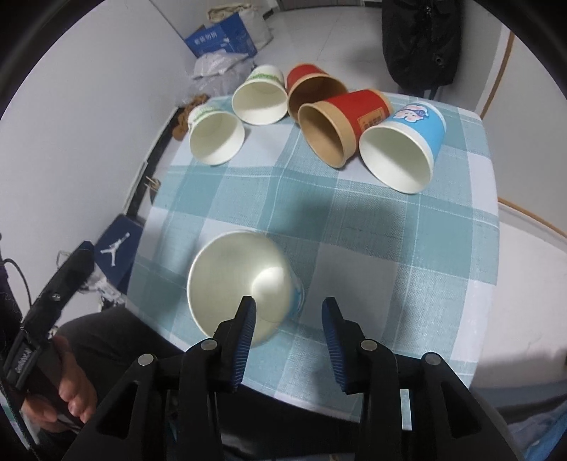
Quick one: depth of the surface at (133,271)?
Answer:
25.8 centimetres.
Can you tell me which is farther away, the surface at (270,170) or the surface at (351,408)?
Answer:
The surface at (270,170).
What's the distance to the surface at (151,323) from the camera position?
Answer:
22.8 centimetres.
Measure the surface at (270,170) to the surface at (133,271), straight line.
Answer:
23.9 centimetres.
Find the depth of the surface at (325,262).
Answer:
18.8 centimetres.
